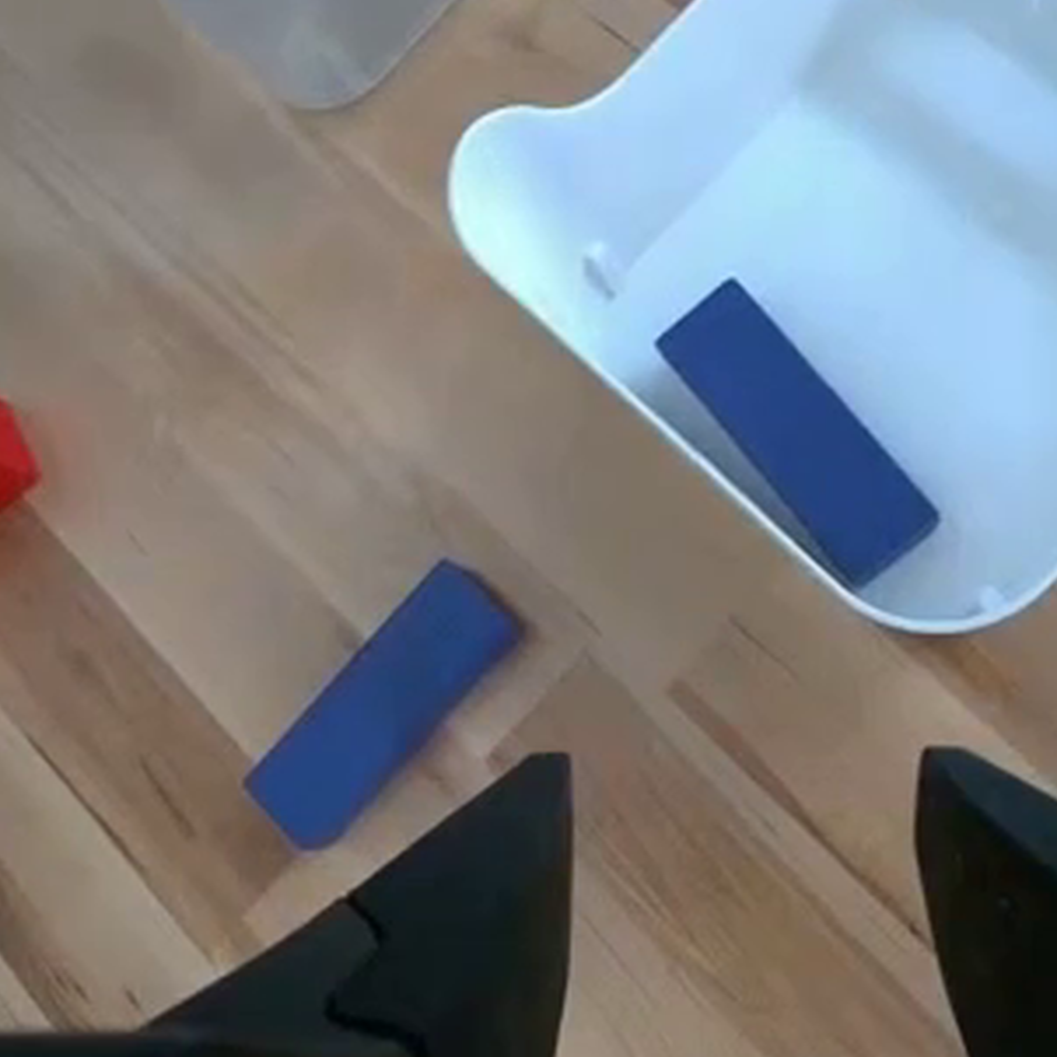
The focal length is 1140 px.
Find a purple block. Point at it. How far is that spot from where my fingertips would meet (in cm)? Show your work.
Where the fingertips would meet: at (760, 794), depth ≈ 10.9 cm
Purple block: at (796, 425), depth ≈ 26.0 cm
Forward = object depth − fingertip depth = 26.0 − 10.9 = 15.1 cm
Right of the fingertips ≈ 2.3 cm
Down from the fingertips ≈ -5.9 cm
Straight-line distance = √(forward² + right² + down²) = √(15.1² + 2.3² + (-5.9)²) = 16.4 cm
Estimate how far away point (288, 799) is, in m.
0.276
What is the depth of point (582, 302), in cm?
27.8
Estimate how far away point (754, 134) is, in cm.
28.7
